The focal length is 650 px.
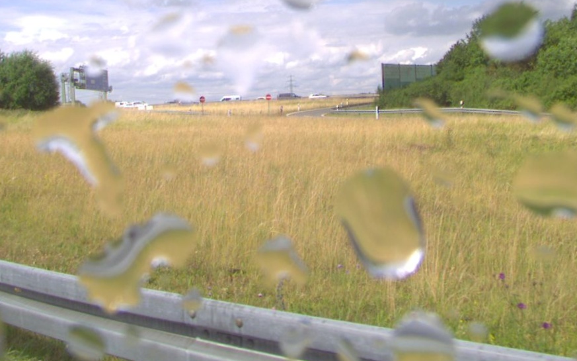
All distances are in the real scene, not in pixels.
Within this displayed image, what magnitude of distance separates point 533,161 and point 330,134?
738cm

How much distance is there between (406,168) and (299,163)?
2.85 meters

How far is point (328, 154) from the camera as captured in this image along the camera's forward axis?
1987 cm

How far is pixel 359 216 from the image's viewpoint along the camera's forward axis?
401 inches

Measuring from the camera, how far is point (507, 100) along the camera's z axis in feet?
191

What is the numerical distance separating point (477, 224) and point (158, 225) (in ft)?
16.9

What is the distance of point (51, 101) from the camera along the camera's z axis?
7292 cm

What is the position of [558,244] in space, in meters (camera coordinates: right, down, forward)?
(3.35, 0.74, 8.42)

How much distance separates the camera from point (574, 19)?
7007 cm

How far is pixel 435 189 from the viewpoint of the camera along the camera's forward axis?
15.6 m

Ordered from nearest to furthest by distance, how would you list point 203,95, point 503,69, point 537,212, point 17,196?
point 17,196, point 537,212, point 503,69, point 203,95

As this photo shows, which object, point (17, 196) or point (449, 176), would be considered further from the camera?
point (449, 176)

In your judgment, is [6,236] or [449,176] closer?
[6,236]

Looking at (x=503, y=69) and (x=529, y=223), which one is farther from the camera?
(x=503, y=69)

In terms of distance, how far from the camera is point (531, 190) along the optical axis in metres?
16.5

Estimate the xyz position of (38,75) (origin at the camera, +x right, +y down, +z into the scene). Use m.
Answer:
(-28.70, -11.52, 71.87)

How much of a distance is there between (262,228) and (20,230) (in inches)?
123

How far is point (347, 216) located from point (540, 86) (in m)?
51.1

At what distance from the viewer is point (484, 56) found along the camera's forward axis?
231 feet

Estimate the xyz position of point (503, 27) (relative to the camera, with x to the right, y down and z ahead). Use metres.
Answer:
(22.70, -15.61, 69.17)

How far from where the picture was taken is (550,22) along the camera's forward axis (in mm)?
66050

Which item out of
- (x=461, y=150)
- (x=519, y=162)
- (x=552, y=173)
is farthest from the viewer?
(x=461, y=150)

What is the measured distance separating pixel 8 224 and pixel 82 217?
0.99m
